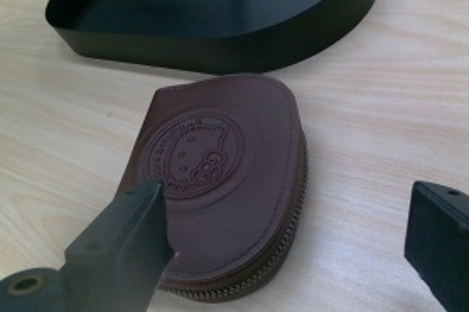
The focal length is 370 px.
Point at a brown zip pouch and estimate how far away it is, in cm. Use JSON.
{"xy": [221, 147], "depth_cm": 16.5}
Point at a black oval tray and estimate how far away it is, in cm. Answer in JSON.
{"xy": [206, 24], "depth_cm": 27.4}
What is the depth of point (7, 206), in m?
0.236
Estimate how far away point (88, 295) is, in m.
0.066
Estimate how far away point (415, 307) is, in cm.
13.0
